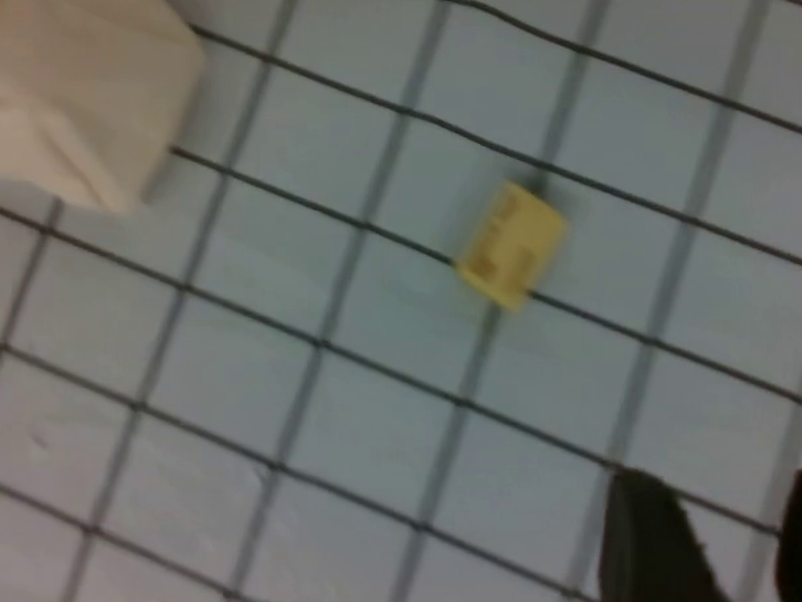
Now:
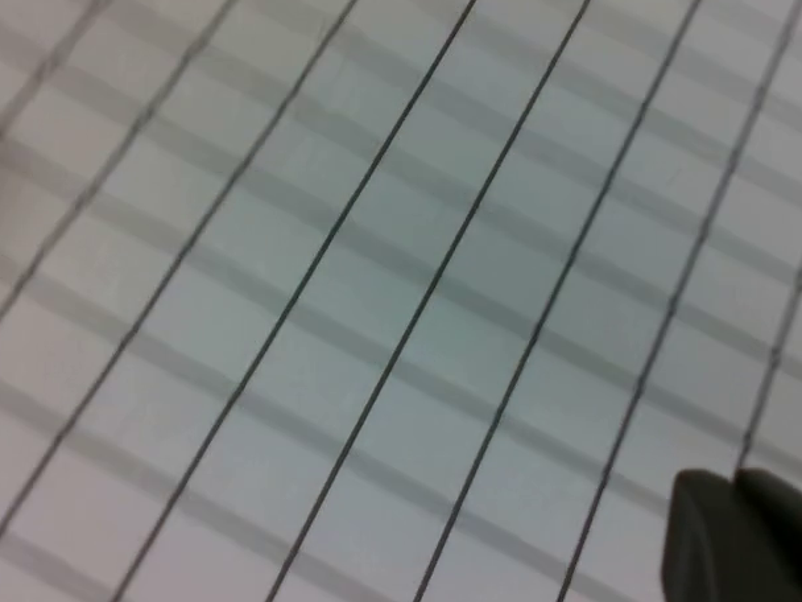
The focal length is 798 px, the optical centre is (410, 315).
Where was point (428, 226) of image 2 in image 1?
out of view
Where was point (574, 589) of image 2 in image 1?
out of view
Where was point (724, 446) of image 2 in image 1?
out of view
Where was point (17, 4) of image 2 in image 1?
out of view
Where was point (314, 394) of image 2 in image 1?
out of view
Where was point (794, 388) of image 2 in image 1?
out of view
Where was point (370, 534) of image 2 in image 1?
out of view
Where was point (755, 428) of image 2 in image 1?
out of view
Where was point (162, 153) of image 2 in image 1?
out of view
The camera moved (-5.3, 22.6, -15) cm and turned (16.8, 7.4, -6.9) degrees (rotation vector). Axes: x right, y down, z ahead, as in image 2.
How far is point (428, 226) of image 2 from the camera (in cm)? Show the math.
Same point in image 1: out of view, so can't triangulate
Depth ~ 36.5 cm
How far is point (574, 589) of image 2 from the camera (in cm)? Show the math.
Same point in image 1: out of view, so can't triangulate
Depth ~ 31.7 cm
